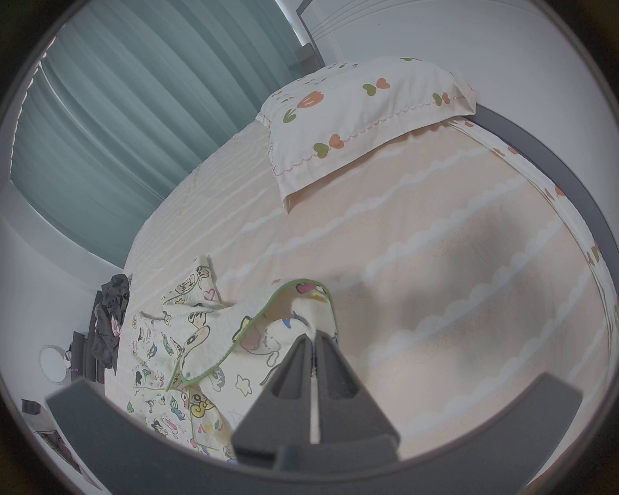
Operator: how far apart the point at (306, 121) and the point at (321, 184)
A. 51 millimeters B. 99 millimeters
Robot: B
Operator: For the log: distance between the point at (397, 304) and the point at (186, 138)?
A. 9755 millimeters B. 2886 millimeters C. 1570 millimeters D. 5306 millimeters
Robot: C
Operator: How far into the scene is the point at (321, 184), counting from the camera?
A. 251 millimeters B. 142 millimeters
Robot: A
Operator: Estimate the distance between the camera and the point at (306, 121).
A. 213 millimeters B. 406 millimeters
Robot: A
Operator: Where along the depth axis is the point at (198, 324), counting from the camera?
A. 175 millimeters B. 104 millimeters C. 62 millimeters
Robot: A
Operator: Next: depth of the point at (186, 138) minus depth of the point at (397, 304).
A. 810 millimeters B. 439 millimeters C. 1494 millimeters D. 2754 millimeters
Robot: A
